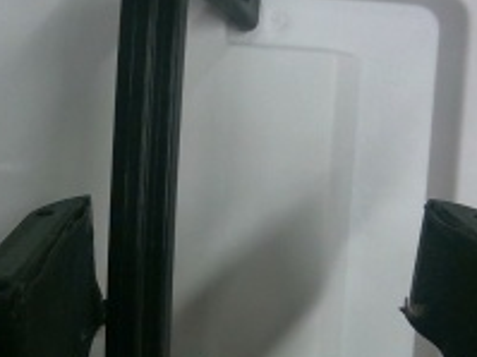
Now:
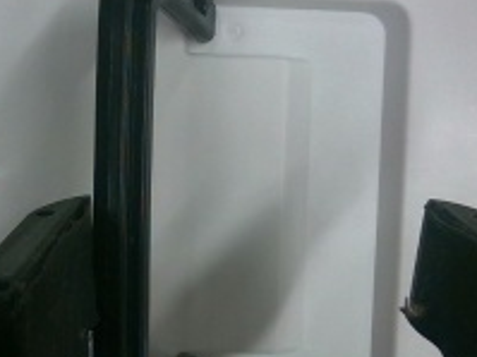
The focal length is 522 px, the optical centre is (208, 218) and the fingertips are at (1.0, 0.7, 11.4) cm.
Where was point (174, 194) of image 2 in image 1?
[200, 195]
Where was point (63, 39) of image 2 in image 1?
[81, 18]
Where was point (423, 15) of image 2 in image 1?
out of view
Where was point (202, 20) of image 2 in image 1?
[244, 7]
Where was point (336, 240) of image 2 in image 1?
[378, 249]
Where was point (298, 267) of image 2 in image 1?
[336, 276]
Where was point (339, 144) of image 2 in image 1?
[385, 146]
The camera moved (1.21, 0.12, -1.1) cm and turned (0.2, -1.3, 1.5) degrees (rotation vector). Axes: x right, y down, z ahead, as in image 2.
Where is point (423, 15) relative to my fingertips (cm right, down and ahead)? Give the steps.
In image 1: out of view, so can't triangulate
Depth ≈ 13.9 cm
Right of the camera = (x - centre x) · depth / focal length = (423 - 208) · 13.9 / 522 = 5.7 cm
Down from the camera = (y - centre y) · depth / focal length = (15 - 218) · 13.9 / 522 = -5.4 cm
Offset = (right, down, depth) - fingertips = (5.7, -5.4, 13.9) - (1.0, 0.7, 11.4) = (4.7, -6.1, 2.5) cm
Between the fingers? no
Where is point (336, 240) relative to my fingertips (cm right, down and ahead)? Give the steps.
In image 1: (378, 249)
Lens distortion: small
Corrected for the turn = (378, 249) rotated by (-0.2, 1.3, -1.5) degrees = (392, 246)
Disparity in x = 392 - 336 = 56 px
Pixels from centre = 392 - 208 = 184 px
Depth = (focal length · move right - pixels from centre · move ahead) / disparity = (522 · 1.21 - 184 · (-1.1)) / 56 = (631.62 - (-202.4)) / 56 = 834.02 / 56 = 14.9 cm
Right of the camera = (x - centre x) · depth / focal length = (336 - 208) · 14.9 / 522 = 3.7 cm
Down from the camera = (y - centre y) · depth / focal length = (240 - 218) · 14.9 / 522 = 0.6 cm
Offset = (right, down, depth) - fingertips = (3.7, 0.6, 14.9) - (1.0, 0.7, 11.4) = (2.7, -0.1, 3.5) cm
Between the fingers? no
